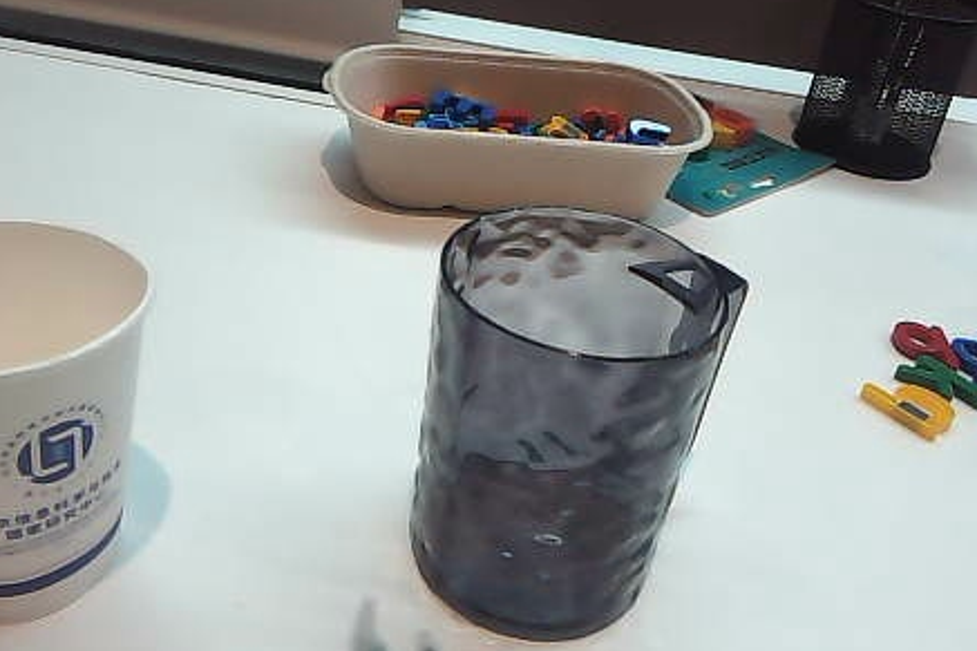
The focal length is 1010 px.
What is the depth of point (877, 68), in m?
0.59
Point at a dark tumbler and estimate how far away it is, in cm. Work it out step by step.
Location: (584, 325)
Edges: (470, 618), (613, 218)
Size in the image = sqrt((613 - 470)^2 + (618 - 218)^2) = 425 px
Actual size: about 12.0 cm
Distance = focal length * actual size / size in the image = 1010 * 12.0 / 425 = 28.5 cm
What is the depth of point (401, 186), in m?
0.47
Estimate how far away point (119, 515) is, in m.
0.28
